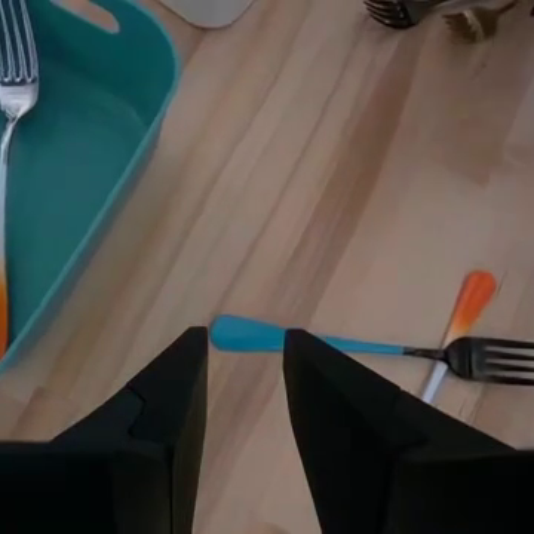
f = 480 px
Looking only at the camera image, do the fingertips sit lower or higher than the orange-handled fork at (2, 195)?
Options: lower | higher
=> lower
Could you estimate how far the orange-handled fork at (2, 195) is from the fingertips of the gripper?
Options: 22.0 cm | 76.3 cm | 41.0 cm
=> 22.0 cm
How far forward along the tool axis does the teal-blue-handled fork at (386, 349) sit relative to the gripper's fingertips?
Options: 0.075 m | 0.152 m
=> 0.152 m
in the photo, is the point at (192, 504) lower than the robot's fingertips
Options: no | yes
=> yes
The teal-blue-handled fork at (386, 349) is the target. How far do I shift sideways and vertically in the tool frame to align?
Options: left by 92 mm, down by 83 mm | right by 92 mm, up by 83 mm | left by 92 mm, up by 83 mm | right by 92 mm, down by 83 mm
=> right by 92 mm, down by 83 mm
